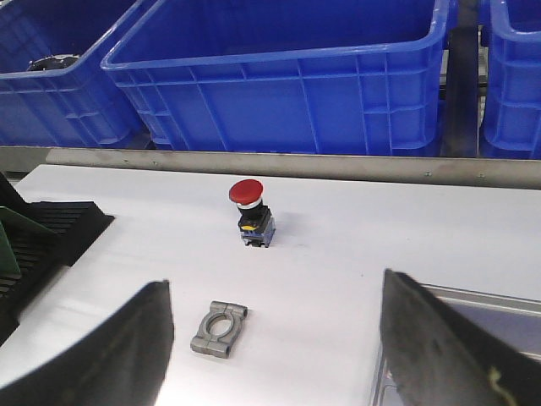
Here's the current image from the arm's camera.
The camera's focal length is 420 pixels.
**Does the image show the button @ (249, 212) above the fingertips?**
Yes.

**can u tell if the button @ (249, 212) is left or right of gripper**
Confirmed: left.

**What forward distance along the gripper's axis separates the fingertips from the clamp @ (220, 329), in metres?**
Approximately 0.236 m.

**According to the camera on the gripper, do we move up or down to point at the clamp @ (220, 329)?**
Down, in the image.

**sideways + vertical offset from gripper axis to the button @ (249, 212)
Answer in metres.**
Go 0.025 m to the left and 0.109 m down.

